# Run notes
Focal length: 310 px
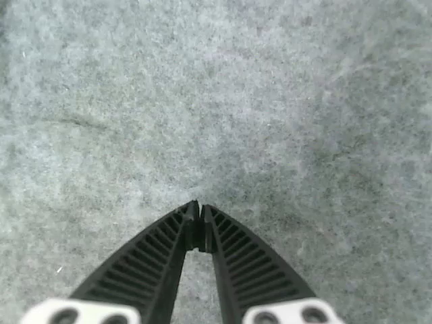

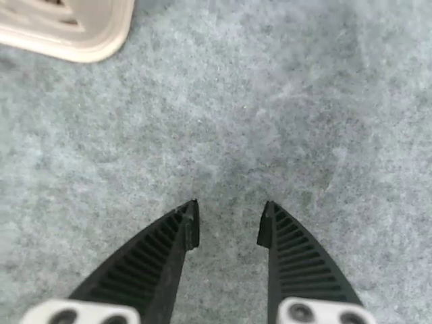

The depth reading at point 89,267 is 129mm.
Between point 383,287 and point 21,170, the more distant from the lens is point 383,287.
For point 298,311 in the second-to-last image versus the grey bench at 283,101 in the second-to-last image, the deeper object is the grey bench at 283,101 in the second-to-last image.
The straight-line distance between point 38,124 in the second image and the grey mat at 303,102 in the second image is 113mm.
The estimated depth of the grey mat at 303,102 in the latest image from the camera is 141mm.
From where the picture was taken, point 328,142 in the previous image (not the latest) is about 139mm away.
